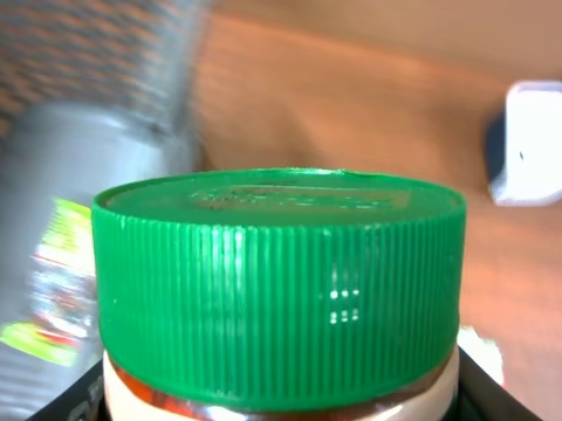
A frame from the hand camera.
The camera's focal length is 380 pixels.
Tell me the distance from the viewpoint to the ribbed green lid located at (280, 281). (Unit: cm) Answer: roughly 5.1 cm
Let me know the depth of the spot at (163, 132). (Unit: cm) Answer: roughly 49.5 cm
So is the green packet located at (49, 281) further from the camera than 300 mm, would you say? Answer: yes
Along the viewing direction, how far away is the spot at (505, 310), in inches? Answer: roughly 18.3 in
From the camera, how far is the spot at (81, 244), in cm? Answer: roughly 44.4 cm
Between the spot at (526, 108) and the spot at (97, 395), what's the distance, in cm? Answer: roughly 55.2 cm
